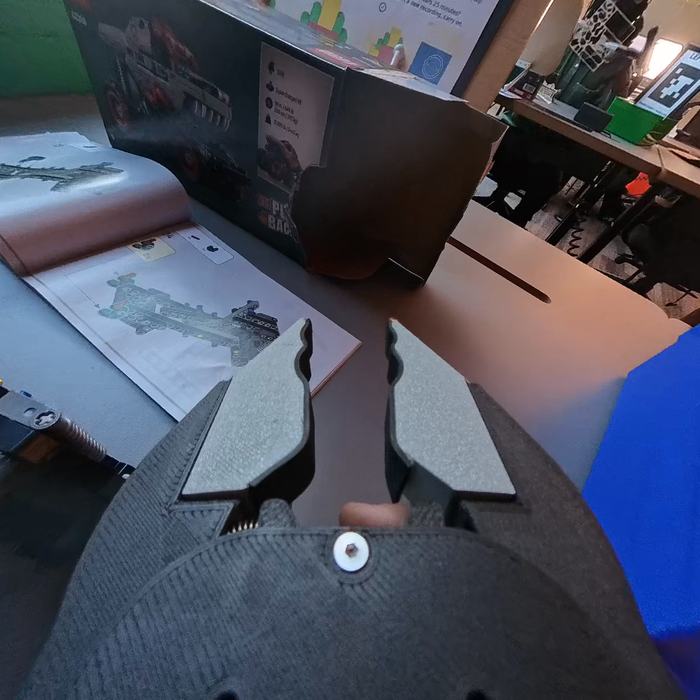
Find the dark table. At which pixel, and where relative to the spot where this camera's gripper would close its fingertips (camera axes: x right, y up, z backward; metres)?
(511, 341), offset (0.159, -0.005, -0.135)

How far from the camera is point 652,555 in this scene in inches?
4.89

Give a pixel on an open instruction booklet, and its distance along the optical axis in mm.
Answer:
(151, 303), 205 mm

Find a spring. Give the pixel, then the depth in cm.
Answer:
(79, 438), 10.4 cm

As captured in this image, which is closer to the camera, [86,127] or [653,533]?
[653,533]

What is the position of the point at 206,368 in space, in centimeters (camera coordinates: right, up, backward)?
(-9.1, -1.2, -18.7)

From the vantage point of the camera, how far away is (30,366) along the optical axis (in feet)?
0.533

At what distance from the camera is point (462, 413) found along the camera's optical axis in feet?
0.272

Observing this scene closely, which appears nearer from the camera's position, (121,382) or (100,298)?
(121,382)

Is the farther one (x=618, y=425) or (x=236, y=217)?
(x=236, y=217)

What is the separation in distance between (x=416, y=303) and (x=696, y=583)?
22.8 cm

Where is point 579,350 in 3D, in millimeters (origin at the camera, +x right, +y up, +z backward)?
(239, -1, -306)

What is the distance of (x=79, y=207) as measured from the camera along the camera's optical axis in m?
0.202

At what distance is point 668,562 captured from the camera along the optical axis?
0.382ft

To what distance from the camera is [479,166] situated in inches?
8.21

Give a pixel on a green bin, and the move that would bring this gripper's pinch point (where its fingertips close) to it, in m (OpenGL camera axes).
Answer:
(636, 121), offset (1.171, 0.921, -1.048)

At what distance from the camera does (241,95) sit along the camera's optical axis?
0.203m

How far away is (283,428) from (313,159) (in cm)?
19.8

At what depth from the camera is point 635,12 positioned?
1.184m

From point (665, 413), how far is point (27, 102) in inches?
25.57

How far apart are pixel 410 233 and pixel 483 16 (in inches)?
7.09
